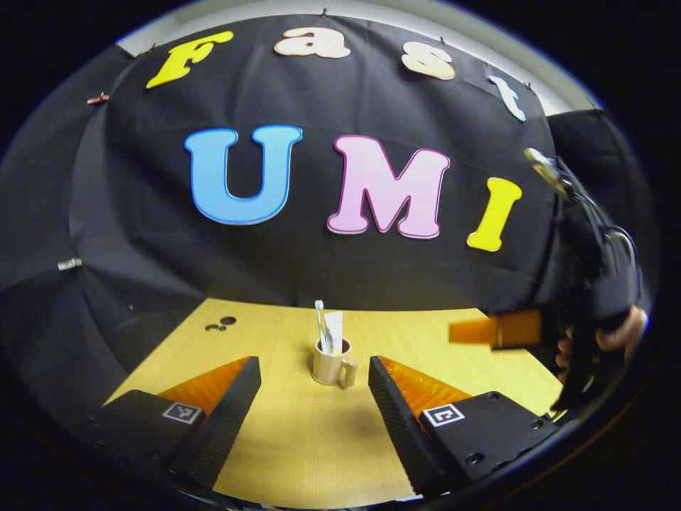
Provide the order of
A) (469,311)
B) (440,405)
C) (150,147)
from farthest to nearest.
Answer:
1. (469,311)
2. (150,147)
3. (440,405)

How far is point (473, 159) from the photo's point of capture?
0.605 metres

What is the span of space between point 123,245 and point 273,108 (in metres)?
0.643

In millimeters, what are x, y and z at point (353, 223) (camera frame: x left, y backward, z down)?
(-38, -636, -103)

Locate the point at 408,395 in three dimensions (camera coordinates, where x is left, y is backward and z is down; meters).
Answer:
(-0.038, -0.095, 0.083)

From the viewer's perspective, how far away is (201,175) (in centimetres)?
49.1

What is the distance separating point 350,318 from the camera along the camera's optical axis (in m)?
0.728

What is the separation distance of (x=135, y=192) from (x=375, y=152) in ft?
2.366

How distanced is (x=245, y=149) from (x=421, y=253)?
62.7 cm

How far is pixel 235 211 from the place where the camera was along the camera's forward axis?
1.821ft

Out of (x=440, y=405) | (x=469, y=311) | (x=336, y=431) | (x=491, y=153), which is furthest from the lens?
(x=469, y=311)

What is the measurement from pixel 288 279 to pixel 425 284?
0.468 metres

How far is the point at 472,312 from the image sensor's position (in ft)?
2.660

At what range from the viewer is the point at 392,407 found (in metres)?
0.091

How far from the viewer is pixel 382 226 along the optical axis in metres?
0.651

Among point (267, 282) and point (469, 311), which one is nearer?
point (267, 282)

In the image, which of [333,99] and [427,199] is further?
[427,199]

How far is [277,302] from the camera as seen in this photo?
744 mm

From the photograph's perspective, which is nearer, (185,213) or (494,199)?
(185,213)

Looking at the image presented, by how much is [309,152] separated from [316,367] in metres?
0.589

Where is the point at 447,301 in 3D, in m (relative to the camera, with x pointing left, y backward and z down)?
(-0.416, -0.788, 0.195)

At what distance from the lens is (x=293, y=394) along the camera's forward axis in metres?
0.378

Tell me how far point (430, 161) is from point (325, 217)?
37.7 cm
